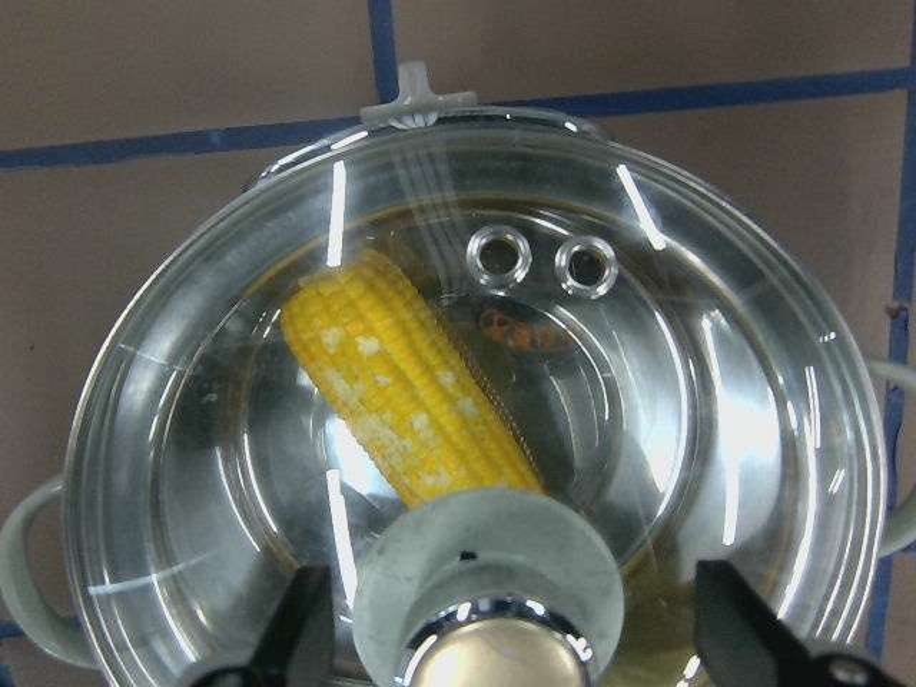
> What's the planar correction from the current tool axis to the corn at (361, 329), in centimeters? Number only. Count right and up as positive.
-4.5, 5.8
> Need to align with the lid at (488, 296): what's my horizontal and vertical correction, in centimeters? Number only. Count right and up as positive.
-0.2, 6.7
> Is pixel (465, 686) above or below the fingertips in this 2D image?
Below.
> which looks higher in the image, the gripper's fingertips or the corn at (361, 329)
The corn at (361, 329).
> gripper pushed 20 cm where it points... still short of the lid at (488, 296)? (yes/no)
No.
